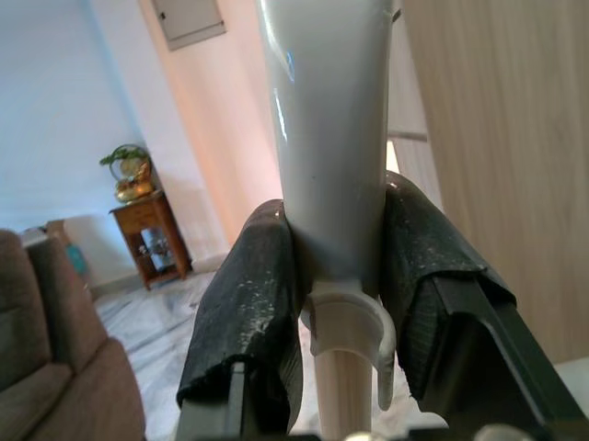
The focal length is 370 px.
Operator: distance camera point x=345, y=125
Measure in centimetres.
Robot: 6.6
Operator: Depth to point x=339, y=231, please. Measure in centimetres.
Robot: 7.2
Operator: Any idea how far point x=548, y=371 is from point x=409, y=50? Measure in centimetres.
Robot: 100.6
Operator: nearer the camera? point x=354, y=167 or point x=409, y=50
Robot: point x=354, y=167
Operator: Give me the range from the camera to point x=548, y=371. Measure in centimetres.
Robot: 7.6
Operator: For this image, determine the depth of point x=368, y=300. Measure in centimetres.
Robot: 7.1
